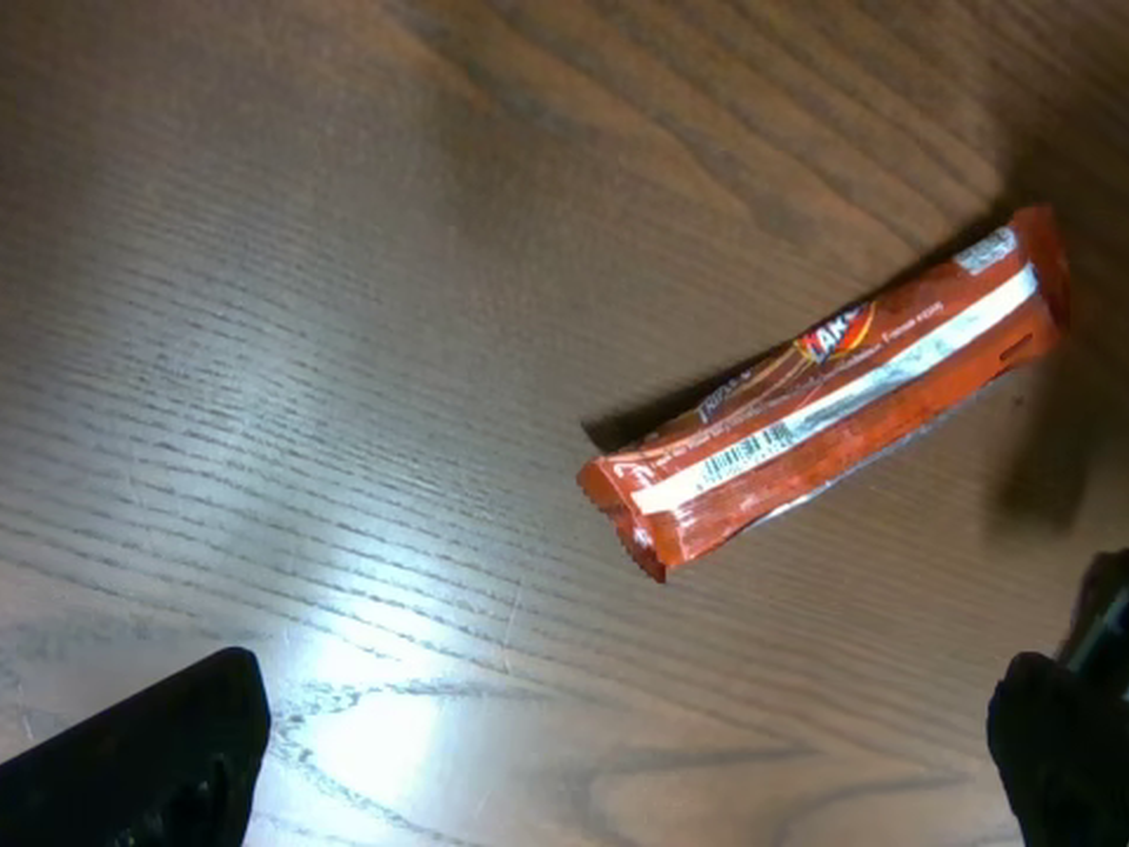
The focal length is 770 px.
Input: Before the grasp: does the orange-red bar wrapper at column 909, row 351 fit within a 0.08m grip aperture?
Output: Yep
Input: Sanity check: how long is the orange-red bar wrapper at column 909, row 351 really?
Output: 0.172m
Input: Checking: how far is the orange-red bar wrapper at column 909, row 351 from my camera right now?
Output: 0.246m
